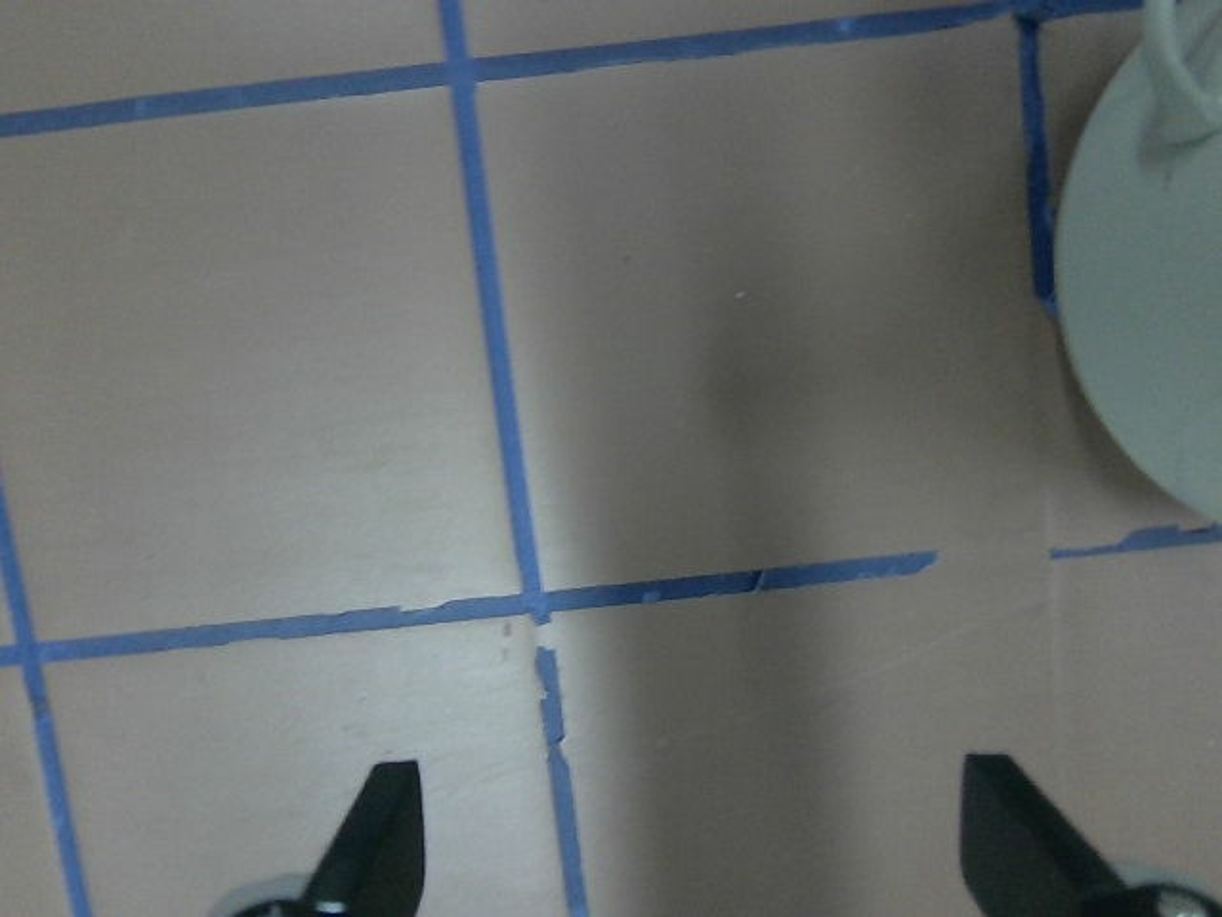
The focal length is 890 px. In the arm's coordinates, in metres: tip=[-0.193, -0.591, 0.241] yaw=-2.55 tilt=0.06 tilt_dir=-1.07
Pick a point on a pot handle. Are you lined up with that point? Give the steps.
Pot handle: at (1190, 113)
Going straight down, the gripper lands at: (645, 558)
Error right in the picture ≈ 0.196 m
Error up in the picture ≈ 0.170 m
Picture right, in the arm's axes = (cos(yaw), sin(yaw)) = (cos(-2.55), sin(-2.55)) = (-0.830, -0.558)
Picture up, in the arm's axes = (-sin(yaw), cos(yaw)) = (0.558, -0.830)
Move = error right × picture right + error up × picture up = 0.196 × (-0.830, -0.558) + 0.170 × (0.558, -0.830) = (-0.068, -0.250) m
Target = tip + move = (-0.193, -0.591) + (-0.068, -0.250) = (-0.261, -0.841) m
Distance to move = √((-0.068)² + (-0.250)²) = 0.259 m
Lined up (within 0.02 m)? 0.259 ≥ 0.02, so no
